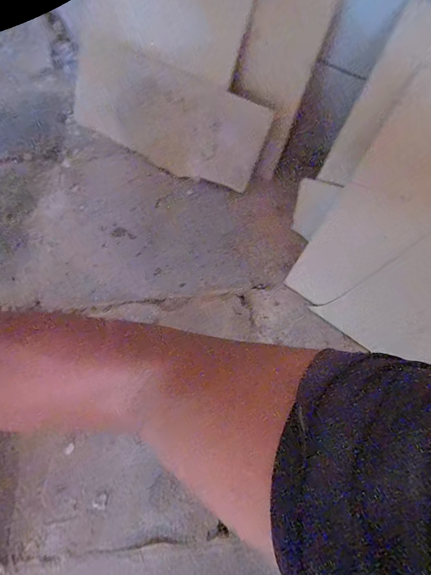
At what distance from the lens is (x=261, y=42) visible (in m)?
0.650

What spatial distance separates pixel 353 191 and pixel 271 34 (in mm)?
324

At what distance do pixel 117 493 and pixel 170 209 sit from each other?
52.7cm

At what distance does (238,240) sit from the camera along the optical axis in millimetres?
720

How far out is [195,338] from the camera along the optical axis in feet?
2.036

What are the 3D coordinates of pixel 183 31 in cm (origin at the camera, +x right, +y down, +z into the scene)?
(-6.4, -51.4, 70.6)

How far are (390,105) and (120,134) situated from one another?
572mm

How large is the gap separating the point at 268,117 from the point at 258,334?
41.7 cm

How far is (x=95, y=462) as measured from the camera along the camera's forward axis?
20.88 inches

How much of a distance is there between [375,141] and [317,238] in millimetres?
184

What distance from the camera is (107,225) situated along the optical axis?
0.741 m

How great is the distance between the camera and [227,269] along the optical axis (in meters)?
0.696

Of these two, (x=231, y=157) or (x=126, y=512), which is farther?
(x=231, y=157)

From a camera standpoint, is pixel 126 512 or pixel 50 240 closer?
pixel 126 512

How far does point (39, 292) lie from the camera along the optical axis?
667mm

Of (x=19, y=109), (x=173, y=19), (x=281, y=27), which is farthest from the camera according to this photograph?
(x=19, y=109)

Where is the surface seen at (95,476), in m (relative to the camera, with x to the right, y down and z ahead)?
(-0.180, 0.283, 0.525)

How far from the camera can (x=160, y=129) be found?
0.782 m

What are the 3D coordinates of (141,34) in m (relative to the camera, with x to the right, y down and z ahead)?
(-0.156, -0.533, 0.738)

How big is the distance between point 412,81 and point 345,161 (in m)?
0.143

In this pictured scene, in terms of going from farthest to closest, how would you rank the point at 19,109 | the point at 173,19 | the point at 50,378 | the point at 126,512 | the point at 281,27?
the point at 19,109 → the point at 173,19 → the point at 281,27 → the point at 50,378 → the point at 126,512

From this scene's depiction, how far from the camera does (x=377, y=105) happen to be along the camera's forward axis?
0.564 m

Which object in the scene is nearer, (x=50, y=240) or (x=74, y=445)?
(x=74, y=445)
